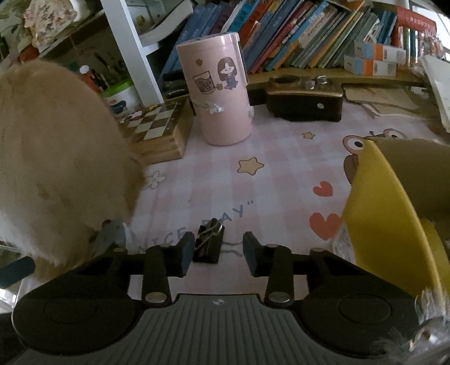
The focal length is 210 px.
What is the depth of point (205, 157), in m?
0.315
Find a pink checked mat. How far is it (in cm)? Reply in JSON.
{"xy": [214, 180], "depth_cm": 27.6}
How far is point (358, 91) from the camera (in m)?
0.353
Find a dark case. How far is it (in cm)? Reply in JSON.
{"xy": [305, 104], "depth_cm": 30.2}
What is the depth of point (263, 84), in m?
0.381
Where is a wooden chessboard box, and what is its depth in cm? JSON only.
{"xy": [157, 132], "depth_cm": 31.0}
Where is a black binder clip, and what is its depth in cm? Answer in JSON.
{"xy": [209, 244], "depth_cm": 19.9}
